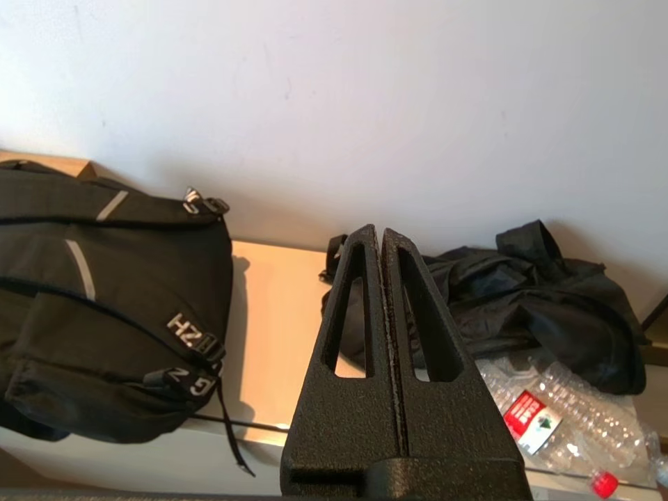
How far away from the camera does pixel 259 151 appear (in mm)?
711

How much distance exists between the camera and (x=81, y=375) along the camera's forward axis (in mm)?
475

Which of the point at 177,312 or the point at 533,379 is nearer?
the point at 177,312

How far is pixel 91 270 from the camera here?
507 millimetres

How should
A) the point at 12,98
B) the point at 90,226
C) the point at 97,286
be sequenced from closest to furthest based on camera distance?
1. the point at 97,286
2. the point at 90,226
3. the point at 12,98

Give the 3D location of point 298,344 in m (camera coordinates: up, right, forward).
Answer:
(-0.149, -0.055, 0.711)

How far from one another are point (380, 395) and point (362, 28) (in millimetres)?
560

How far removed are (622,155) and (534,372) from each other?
12.99 inches

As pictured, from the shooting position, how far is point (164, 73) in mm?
638

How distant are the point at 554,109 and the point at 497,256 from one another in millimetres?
214

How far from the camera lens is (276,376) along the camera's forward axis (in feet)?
2.209

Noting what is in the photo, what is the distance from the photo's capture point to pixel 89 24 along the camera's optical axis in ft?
1.982

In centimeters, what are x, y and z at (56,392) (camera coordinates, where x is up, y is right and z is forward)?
(-14.6, -28.3, 46.2)

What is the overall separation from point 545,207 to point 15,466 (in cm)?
127.2

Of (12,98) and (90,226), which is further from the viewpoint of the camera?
(12,98)

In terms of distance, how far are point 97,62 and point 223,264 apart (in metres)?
0.334

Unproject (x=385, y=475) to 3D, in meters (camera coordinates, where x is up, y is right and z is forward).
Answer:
(-0.032, 0.007, 0.063)

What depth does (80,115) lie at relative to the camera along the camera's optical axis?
0.716 m

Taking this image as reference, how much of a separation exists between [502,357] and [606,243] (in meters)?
0.271

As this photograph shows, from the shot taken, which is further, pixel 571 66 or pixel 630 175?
pixel 630 175

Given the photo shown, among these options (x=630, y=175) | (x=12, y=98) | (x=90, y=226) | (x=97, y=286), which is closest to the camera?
(x=97, y=286)

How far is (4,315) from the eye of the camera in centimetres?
48.0

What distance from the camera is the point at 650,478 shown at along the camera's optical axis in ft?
1.920
